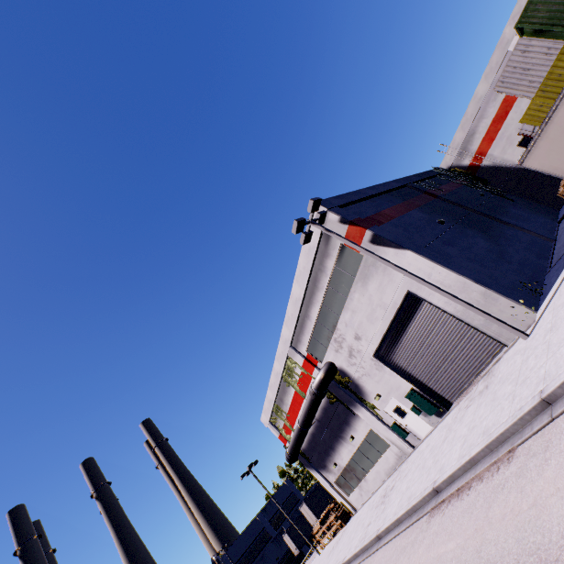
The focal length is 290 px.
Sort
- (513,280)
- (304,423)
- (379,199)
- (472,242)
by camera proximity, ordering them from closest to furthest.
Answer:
(513,280) < (472,242) < (379,199) < (304,423)

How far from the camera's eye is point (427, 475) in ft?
35.2

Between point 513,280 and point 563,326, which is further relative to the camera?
point 513,280

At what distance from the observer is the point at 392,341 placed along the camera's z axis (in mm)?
16366

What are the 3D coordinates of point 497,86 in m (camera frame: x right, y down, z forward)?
(14.58, -13.14, 19.36)

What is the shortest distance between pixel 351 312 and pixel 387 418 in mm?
7215

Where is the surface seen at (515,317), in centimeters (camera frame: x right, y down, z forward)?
(926, 140, 1143)

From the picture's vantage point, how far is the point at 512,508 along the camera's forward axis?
17.6 ft

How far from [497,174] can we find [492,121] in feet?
15.7

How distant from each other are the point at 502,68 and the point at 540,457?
3233 cm

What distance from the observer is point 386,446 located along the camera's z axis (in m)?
19.3

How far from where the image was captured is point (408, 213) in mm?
18035

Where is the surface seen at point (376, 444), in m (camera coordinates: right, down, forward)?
(6.48, 10.98, 19.89)

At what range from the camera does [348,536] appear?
62.6ft

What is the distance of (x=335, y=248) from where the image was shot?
53.9ft

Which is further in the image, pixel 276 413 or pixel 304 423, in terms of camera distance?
pixel 276 413

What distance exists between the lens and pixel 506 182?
2729 cm

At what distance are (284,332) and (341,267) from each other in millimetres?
7570

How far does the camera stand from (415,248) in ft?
44.8

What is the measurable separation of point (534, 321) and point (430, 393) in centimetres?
668

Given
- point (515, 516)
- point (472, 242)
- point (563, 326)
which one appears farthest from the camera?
point (472, 242)

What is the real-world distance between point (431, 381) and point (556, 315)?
8028 millimetres
